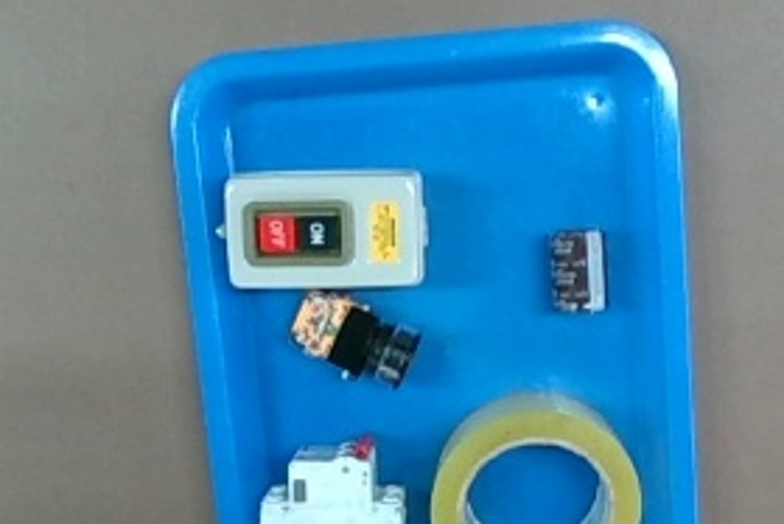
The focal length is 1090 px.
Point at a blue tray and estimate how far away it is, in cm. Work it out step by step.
Location: (533, 130)
Edge pixels: (200, 357), (686, 323)
Apparent span = sqrt((686 - 200)**2 + (357 - 323)**2) = 487 px
Real span ~ 26.2 cm
Distance from the camera = focal length * real span / apparent span = 1090 * 26.2 / 487 = 58.6 cm
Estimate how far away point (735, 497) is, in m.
0.628
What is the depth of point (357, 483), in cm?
59.4
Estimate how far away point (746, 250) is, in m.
0.600
